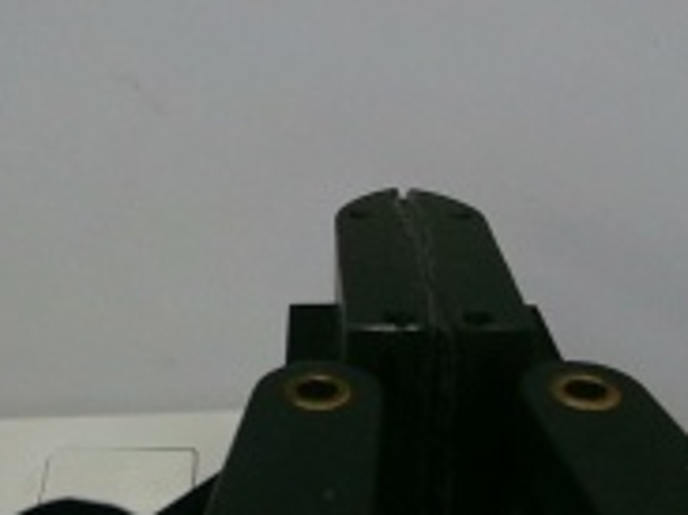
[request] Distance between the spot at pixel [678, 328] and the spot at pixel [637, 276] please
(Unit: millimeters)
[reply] 18
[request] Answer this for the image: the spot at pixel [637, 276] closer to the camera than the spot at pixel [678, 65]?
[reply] Yes.
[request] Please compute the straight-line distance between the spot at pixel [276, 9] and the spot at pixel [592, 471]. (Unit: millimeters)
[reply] 265
